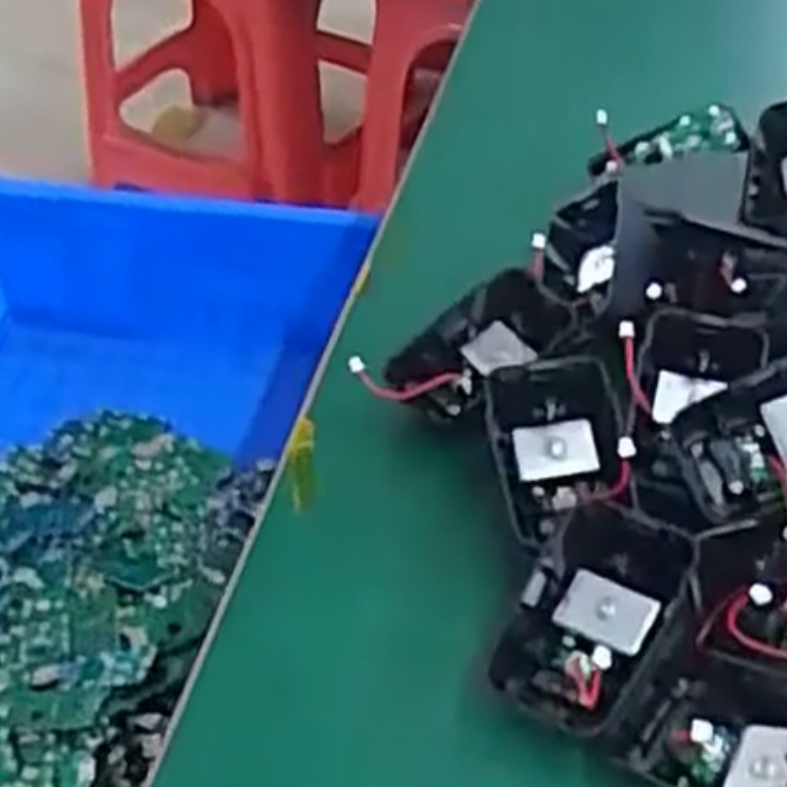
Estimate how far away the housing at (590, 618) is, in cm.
38.6
